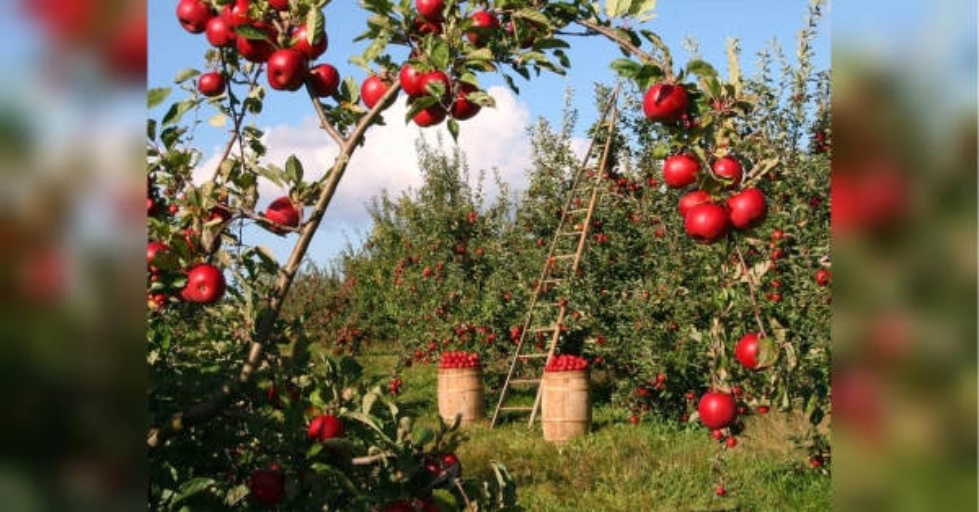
Please work out how wide the tree branch seen at [278, 292] is. -> 5cm
From the camera, how far is the tree branch seen at [278, 292]? -> 459cm
